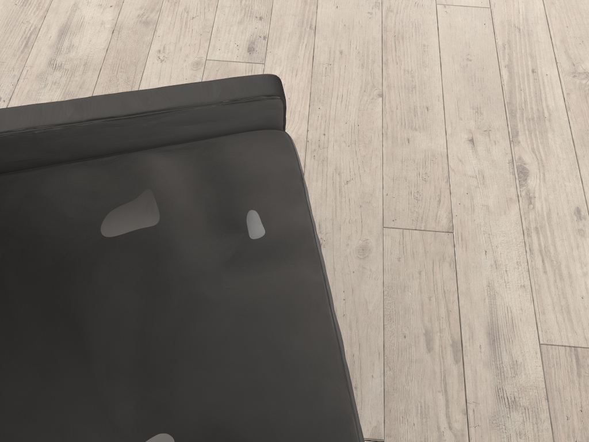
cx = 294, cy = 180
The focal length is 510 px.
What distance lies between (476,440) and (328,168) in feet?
2.85

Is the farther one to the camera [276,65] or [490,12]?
[490,12]

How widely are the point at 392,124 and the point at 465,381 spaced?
841 mm

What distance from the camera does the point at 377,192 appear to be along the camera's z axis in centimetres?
163

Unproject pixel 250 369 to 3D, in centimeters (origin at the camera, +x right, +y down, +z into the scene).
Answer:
(-8, 33, 88)

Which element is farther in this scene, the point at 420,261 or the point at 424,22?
the point at 424,22

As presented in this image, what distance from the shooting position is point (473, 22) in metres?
1.99

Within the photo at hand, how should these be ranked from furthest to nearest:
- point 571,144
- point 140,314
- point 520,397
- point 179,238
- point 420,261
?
1. point 571,144
2. point 420,261
3. point 520,397
4. point 179,238
5. point 140,314

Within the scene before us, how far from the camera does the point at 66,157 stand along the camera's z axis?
1.13 m

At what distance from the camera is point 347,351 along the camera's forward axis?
140 cm

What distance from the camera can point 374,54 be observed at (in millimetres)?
1905

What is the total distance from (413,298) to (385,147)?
515 millimetres

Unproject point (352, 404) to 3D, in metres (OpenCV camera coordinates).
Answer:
(0.10, 0.39, 0.87)

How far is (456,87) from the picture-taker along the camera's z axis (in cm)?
184

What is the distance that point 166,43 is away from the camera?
6.28 feet

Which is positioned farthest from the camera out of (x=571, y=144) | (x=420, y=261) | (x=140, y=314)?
(x=571, y=144)

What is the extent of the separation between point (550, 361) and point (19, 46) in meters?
2.05

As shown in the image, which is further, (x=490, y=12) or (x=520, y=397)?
(x=490, y=12)

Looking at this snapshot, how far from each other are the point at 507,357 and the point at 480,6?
1349mm

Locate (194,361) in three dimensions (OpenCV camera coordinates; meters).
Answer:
(-0.17, 0.31, 0.88)

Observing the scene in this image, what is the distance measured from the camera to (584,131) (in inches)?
69.2

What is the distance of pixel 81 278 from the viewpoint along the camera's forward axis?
96cm

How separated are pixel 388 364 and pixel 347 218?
1.44 ft
